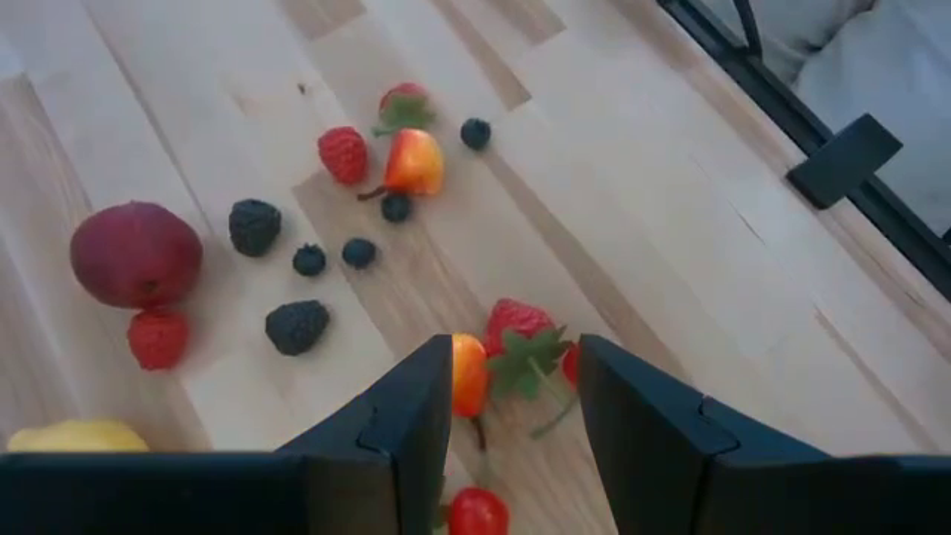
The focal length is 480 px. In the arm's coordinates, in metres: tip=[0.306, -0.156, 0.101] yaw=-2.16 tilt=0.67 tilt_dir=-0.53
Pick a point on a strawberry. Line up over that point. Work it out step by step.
Strawberry: at (519, 326)
Where the gripper would land: (514, 389)
Error right in the picture ≈ 0.002 m
Error up in the picture ≈ 0.024 m
Picture right, in the arm's axes = (cos(yaw), sin(yaw)) = (cos(-2.16), sin(-2.16)) = (-0.556, -0.831)
Picture up, in the arm's axes = (-sin(yaw), cos(yaw)) = (0.831, -0.556)
Move = error right × picture right + error up × picture up = 0.002 × (-0.556, -0.831) + 0.024 × (0.831, -0.556) = (0.019, -0.015) m
Goal = tip + move = (0.306, -0.156) + (0.019, -0.015) = (0.325, -0.171) m
Distance to move = √(0.019² + (-0.015)²) = 0.024 m
Lined up before moving (within 0.02 m)? 0.024 ≥ 0.02, so no
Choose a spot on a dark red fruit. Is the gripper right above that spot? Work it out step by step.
Dark red fruit: at (135, 253)
Where the gripper would land: (514, 389)
Error right in the picture ≈ -0.152 m
Error up in the picture ≈ 0.051 m
Picture right, in the arm's axes = (cos(yaw), sin(yaw)) = (cos(-2.16), sin(-2.16)) = (-0.556, -0.831)
Picture up, in the arm's axes = (-sin(yaw), cos(yaw)) = (0.831, -0.556)
Move = error right × picture right + error up × picture up = -0.152 × (-0.556, -0.831) + 0.051 × (0.831, -0.556) = (0.127, 0.098) m
Goal = tip + move = (0.306, -0.156) + (0.127, 0.098) = (0.433, -0.058) m
Distance to move = √(0.127² + 0.098²) = 0.160 m
Lined up (within 0.02 m)? 0.160 ≥ 0.02, so no
